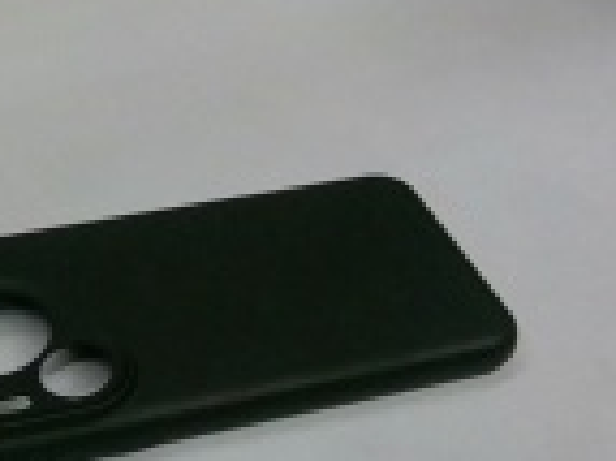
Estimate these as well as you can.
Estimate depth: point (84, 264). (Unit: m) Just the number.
0.249
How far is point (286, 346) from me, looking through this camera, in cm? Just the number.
23.5
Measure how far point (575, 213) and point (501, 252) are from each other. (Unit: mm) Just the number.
34
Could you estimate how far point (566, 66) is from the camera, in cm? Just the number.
38.1
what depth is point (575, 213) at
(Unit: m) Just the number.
0.308
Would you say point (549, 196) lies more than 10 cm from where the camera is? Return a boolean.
True
